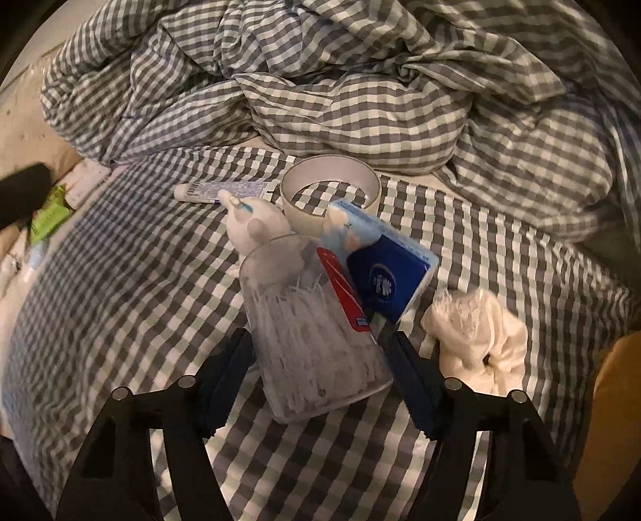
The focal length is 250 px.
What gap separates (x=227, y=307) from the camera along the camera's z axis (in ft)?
0.58

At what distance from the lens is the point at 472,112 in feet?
0.62

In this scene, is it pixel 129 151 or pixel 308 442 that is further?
pixel 129 151

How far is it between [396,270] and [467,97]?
0.683ft

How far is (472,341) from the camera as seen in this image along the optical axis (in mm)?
121

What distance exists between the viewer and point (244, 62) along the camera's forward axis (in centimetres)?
22.6

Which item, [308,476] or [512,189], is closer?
[308,476]

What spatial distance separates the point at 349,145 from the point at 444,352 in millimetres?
210

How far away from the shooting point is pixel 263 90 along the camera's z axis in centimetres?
23.2

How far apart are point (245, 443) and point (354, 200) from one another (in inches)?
8.68

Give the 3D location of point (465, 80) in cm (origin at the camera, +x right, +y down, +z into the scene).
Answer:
(13.3, -17.3, 14.6)

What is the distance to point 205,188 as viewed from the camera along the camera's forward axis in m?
0.24

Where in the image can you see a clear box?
[316, 332]

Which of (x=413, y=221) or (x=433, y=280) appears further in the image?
(x=413, y=221)

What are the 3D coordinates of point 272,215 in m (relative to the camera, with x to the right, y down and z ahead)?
(-0.029, -0.033, 0.145)

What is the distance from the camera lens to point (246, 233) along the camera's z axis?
0.14m

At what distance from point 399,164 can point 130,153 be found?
407mm

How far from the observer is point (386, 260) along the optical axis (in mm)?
140
